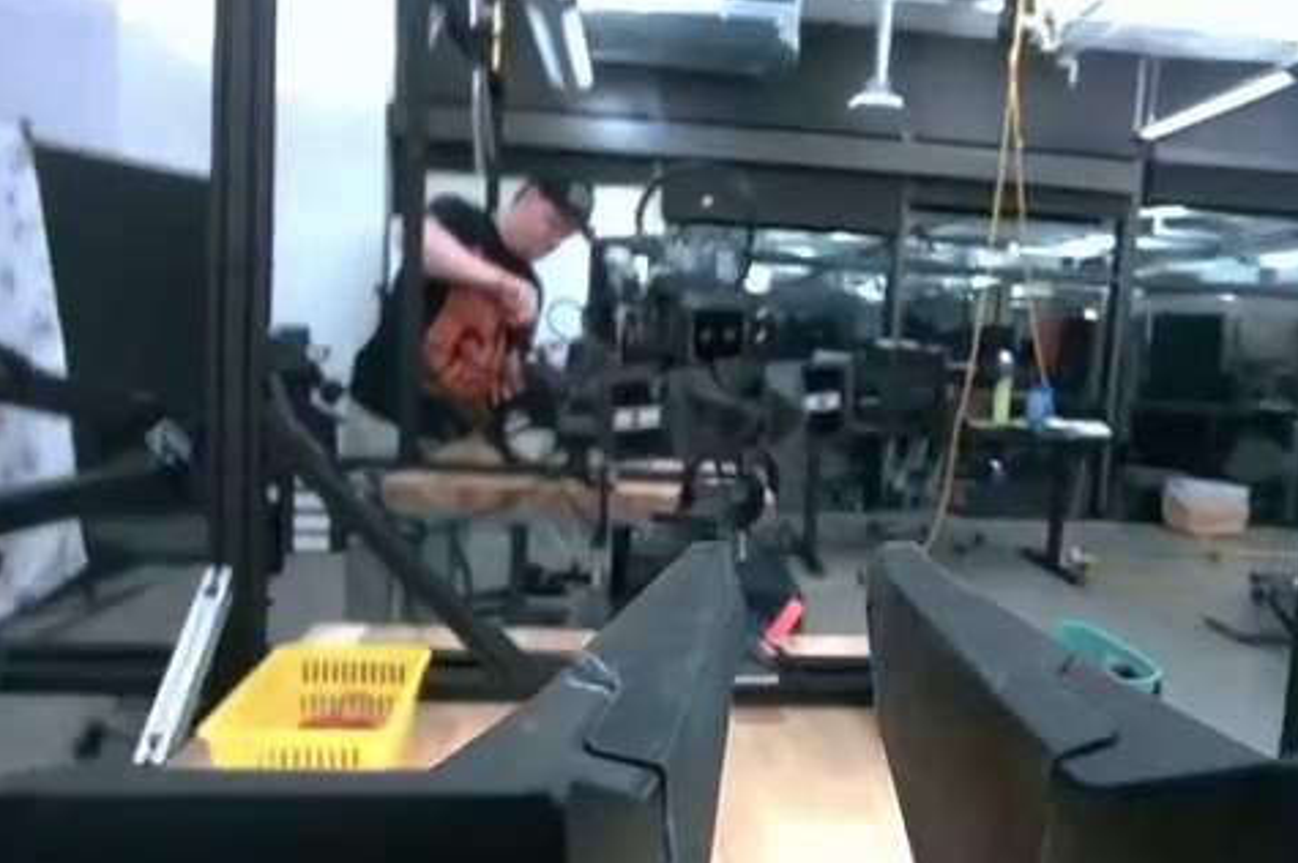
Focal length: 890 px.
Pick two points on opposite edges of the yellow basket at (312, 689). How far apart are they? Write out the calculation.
Physical size ≈ 12.1 cm
Opposite edges: (220, 706), (414, 711)
Size in the image = sqrt((414 - 220)^2 + (711 - 706)^2) = 194 px
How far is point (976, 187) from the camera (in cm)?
463.0
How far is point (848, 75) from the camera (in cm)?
449.3
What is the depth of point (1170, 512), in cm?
506.6
